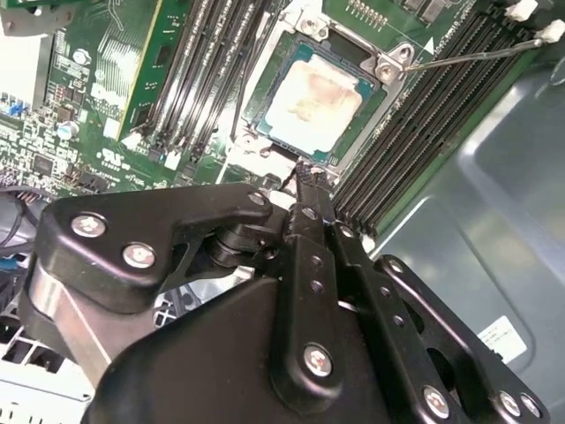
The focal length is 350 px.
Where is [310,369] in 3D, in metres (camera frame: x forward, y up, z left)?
(0.059, -0.027, -0.005)

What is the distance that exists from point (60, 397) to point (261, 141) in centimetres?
20.8

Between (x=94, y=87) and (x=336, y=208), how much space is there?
16.0 cm

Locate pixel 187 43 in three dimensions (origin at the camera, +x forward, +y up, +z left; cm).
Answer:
(17.7, 8.5, 4.7)

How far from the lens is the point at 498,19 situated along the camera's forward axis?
0.168 meters

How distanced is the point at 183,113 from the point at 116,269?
151 mm

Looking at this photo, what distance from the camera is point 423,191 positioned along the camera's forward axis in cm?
22.5

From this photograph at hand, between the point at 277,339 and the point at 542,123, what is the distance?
7.04 inches

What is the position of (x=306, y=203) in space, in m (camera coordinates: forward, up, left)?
(0.139, 0.003, -0.010)

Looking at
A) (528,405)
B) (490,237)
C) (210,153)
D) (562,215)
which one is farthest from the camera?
(210,153)

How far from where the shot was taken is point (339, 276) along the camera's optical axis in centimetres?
10.8

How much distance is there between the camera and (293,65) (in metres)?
0.179

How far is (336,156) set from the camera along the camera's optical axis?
21.4 cm

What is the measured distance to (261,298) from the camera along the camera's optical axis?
79mm

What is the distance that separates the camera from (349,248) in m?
0.116

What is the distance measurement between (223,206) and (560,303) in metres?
0.128

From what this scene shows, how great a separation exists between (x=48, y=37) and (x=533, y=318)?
25.5 cm

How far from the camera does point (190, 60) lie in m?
0.182

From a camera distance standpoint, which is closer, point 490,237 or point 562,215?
point 562,215

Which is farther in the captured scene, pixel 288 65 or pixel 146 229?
pixel 288 65

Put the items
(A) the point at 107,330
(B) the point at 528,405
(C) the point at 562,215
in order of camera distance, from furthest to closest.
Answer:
(C) the point at 562,215 > (B) the point at 528,405 > (A) the point at 107,330

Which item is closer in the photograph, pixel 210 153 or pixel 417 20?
pixel 417 20

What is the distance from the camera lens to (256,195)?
116 mm
